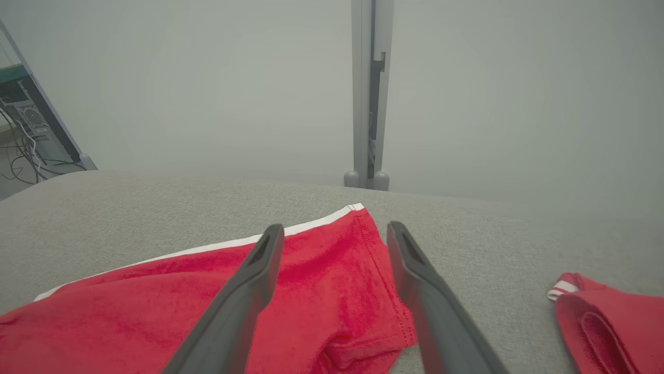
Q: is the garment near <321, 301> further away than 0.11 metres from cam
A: yes
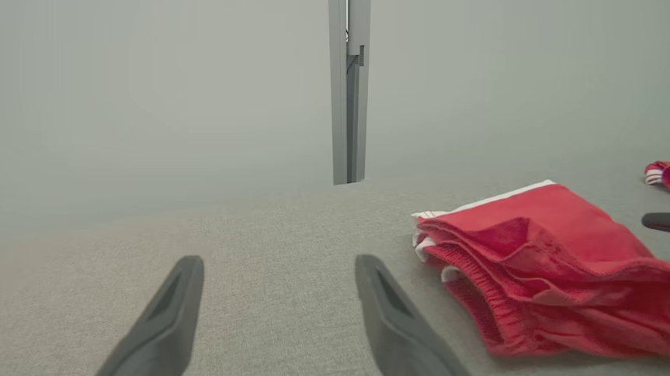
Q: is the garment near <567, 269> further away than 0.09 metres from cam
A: yes
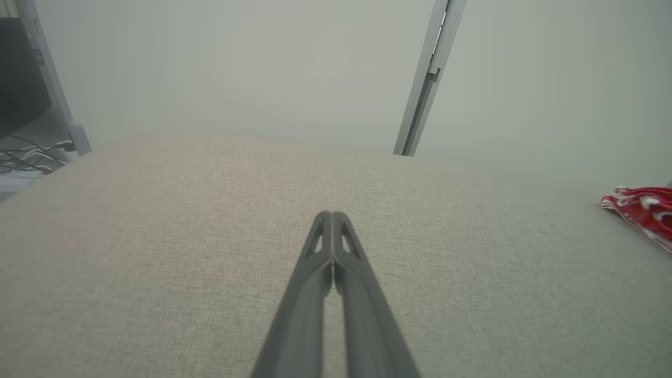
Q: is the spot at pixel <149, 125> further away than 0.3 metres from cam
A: yes
